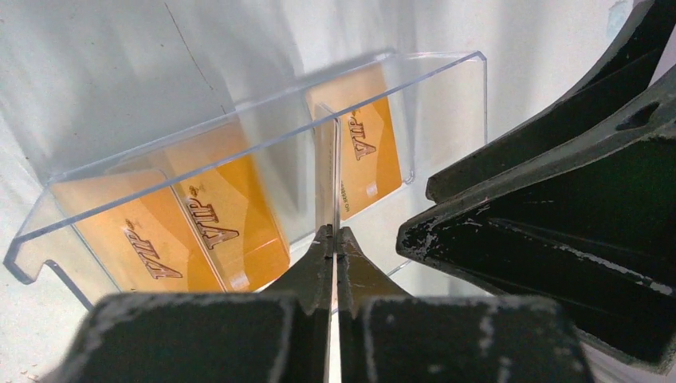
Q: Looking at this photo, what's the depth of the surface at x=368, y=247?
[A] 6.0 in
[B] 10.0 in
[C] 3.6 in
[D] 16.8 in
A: B
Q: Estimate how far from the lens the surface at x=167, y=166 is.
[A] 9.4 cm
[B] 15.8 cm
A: B
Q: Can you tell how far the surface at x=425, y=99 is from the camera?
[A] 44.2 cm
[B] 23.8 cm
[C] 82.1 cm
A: B
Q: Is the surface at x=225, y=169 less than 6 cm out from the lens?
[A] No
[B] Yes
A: A
